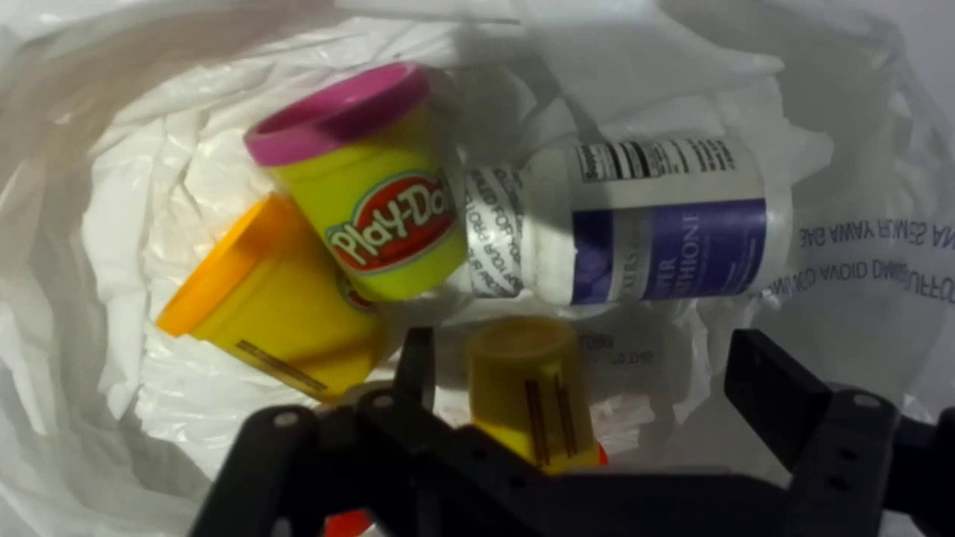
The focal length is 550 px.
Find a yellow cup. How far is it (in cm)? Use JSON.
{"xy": [343, 146], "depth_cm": 13.0}
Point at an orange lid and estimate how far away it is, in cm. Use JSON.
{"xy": [250, 241], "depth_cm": 14.7}
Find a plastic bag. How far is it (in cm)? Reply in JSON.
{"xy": [137, 90], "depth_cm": 15.8}
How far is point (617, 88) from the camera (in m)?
0.153
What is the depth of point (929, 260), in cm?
14.1
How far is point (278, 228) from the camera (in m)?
0.152
